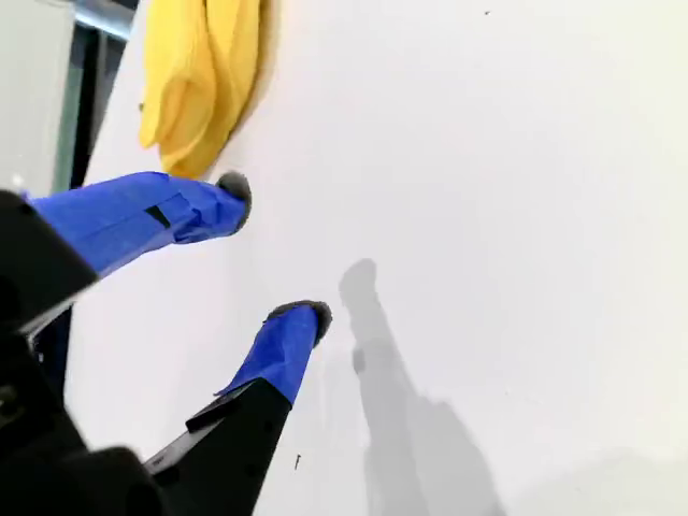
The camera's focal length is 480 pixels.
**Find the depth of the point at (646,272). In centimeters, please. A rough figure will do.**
11 centimeters.

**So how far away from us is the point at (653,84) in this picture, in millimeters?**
110 millimeters.

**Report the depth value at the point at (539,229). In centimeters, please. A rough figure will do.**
13 centimeters.

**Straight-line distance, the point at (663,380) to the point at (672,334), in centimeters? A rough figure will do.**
1 centimeter.

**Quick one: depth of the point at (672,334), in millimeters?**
100 millimeters.

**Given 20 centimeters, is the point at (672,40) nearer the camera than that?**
Yes.

